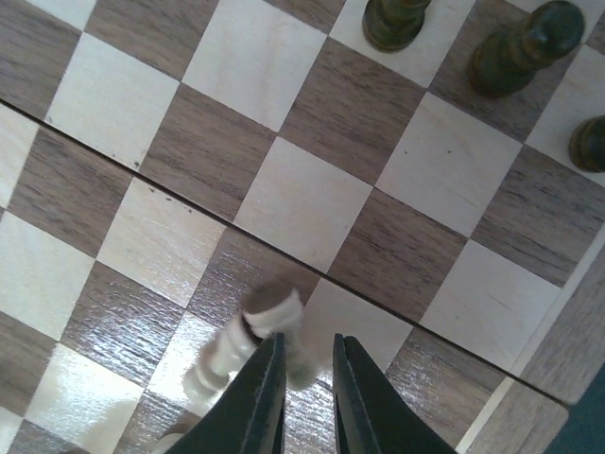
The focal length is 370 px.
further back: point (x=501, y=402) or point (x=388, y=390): point (x=501, y=402)
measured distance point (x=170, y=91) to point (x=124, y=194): 1.3 inches
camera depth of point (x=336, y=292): 4.2 inches
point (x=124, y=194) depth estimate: 4.2 inches
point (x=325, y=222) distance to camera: 4.1 inches
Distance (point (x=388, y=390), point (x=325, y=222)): 2.0 inches
